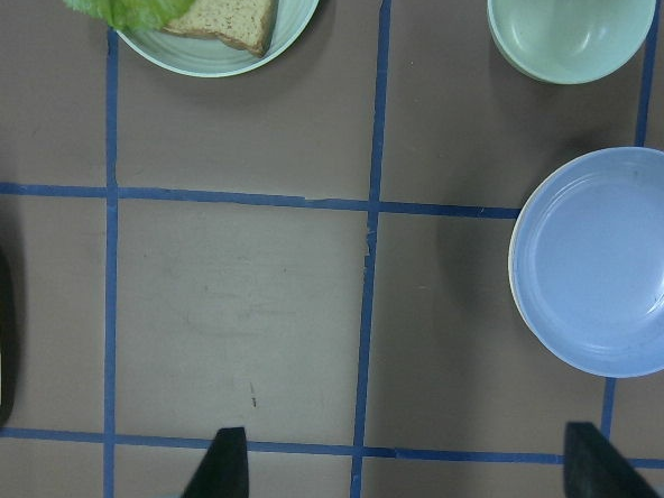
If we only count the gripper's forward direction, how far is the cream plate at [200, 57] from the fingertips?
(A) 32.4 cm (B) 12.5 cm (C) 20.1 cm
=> A
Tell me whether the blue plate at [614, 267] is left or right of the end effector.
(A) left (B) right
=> B
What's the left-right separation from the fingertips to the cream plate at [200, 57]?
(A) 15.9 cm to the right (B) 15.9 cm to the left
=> B
